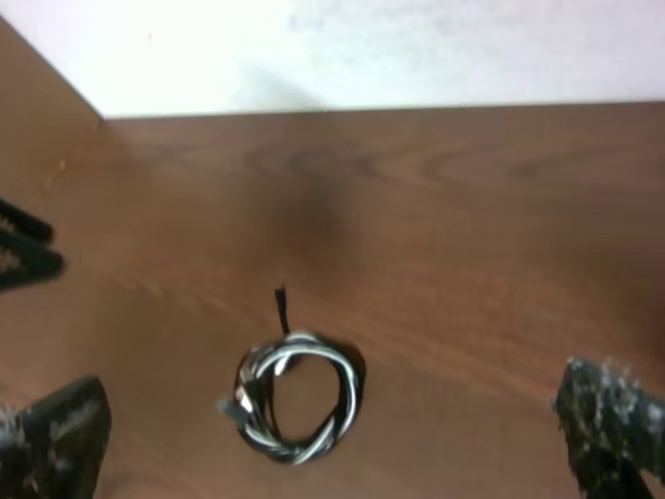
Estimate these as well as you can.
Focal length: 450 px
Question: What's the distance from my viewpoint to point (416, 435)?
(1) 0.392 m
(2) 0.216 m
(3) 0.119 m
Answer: 1

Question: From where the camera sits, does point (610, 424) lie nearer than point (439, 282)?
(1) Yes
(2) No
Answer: 1

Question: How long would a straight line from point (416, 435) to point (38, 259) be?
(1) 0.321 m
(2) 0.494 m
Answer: 1

